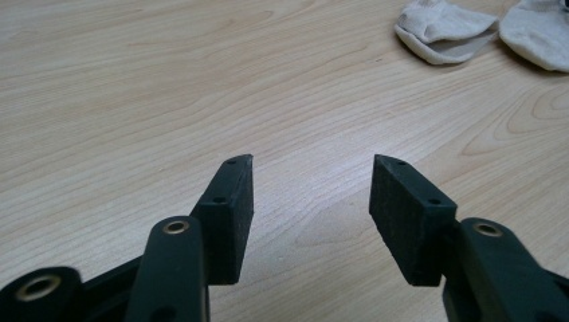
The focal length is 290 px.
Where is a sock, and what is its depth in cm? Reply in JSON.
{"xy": [444, 31], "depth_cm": 24.0}
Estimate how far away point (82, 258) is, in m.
0.15
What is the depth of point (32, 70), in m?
0.23
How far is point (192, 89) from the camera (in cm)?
22.5
